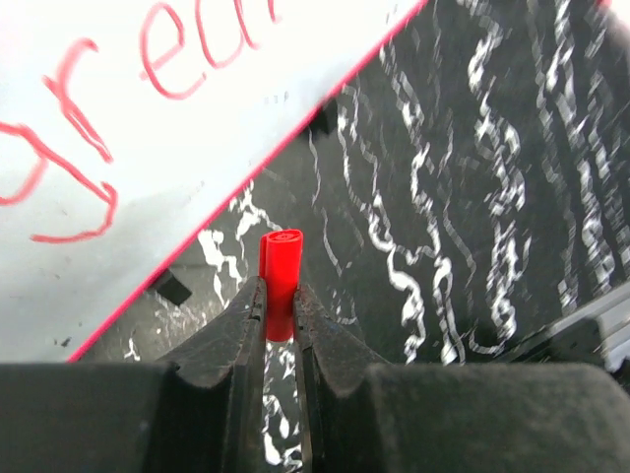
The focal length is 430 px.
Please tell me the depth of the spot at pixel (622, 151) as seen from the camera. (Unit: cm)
50.8cm
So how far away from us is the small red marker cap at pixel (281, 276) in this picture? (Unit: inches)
5.5in
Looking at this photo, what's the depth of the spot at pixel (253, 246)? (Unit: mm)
302mm
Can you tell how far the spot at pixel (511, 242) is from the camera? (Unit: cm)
42.4cm
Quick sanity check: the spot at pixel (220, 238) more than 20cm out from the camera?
yes
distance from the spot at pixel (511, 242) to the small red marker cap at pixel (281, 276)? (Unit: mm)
348mm
